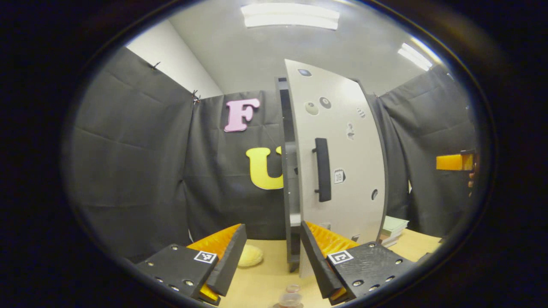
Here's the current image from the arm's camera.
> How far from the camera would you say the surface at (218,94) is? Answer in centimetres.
254.3 cm.
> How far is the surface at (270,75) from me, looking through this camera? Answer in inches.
88.6 in.
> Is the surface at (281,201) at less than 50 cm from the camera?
No.
